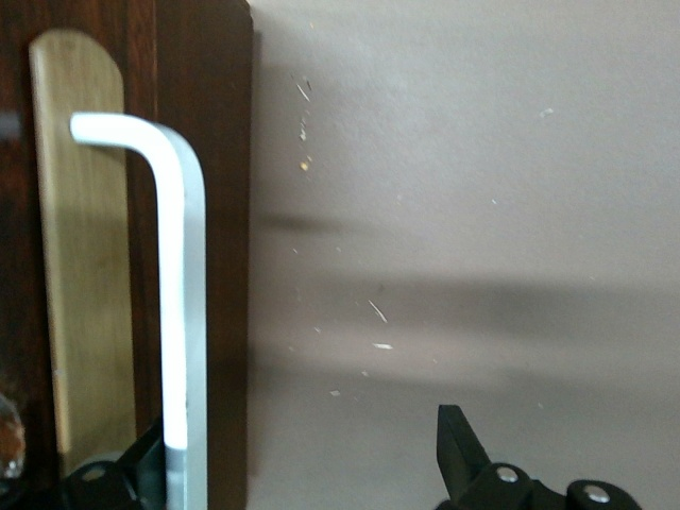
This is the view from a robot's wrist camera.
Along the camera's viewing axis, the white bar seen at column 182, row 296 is 11.6 cm out.
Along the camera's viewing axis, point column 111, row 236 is 13.3 cm out.
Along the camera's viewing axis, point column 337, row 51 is 24.1 cm out.
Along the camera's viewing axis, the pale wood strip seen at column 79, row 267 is 12.2 cm out.
